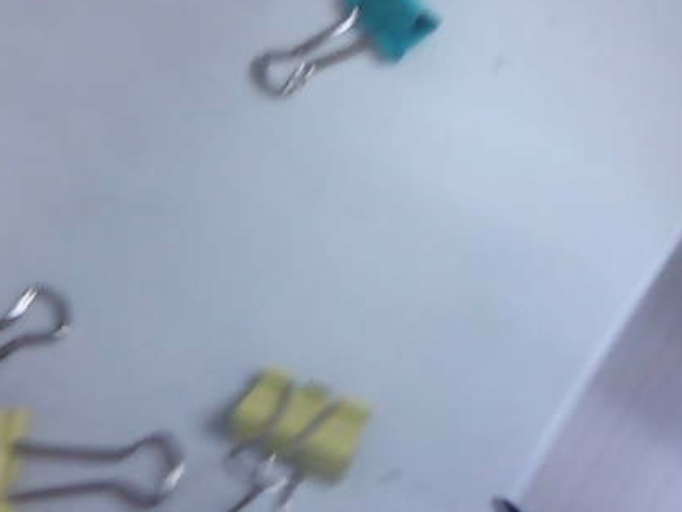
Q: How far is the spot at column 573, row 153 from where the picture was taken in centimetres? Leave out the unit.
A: 19
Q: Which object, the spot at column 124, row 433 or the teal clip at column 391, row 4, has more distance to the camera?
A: teal clip at column 391, row 4
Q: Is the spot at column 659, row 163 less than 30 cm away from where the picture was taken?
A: yes
